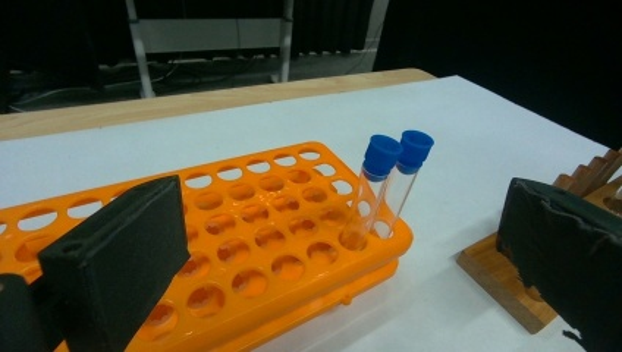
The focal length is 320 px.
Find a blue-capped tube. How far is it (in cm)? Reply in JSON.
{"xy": [383, 153], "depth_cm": 14.8}
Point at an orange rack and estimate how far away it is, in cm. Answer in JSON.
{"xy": [270, 272], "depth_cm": 17.1}
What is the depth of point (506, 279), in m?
0.229
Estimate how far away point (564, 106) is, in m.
0.854
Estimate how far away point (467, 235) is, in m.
0.281
